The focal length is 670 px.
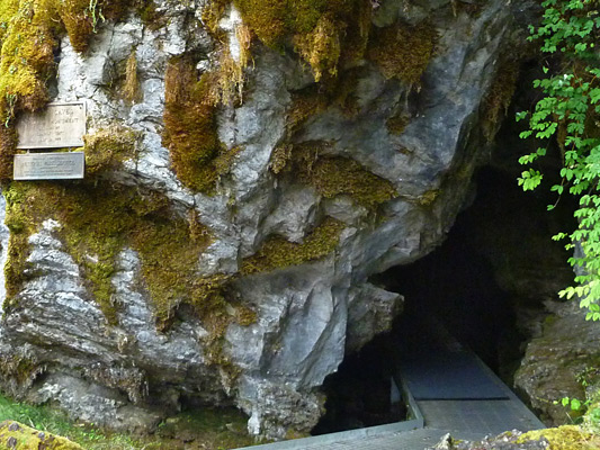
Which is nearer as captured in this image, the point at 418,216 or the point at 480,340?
the point at 418,216

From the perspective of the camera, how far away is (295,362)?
6.39m

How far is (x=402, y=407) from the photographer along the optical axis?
7683 mm

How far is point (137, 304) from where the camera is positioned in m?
5.99

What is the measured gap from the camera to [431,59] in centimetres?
551

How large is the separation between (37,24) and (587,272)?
5238 mm

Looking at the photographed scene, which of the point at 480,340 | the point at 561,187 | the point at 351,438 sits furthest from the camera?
the point at 480,340

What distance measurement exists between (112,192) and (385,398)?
4.47 meters

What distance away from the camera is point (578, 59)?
18.1ft

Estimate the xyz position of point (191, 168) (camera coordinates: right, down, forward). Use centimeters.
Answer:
(-87, -46, 542)

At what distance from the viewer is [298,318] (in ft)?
20.7

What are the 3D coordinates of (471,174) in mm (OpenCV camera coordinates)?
(1677, -492, 6657)

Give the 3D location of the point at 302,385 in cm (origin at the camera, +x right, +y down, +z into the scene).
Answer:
(2, 154, 648)

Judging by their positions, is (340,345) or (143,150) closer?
(143,150)

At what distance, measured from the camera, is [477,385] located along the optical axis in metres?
7.46

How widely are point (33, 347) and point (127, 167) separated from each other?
2.16m

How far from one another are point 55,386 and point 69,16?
3.53m

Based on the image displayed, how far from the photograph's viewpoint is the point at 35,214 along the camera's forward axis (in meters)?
5.84

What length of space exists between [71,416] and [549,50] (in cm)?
541

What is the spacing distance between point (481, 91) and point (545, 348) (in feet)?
10.1

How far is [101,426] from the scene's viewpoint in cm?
651

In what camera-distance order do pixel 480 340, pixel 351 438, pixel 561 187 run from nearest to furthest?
pixel 561 187
pixel 351 438
pixel 480 340
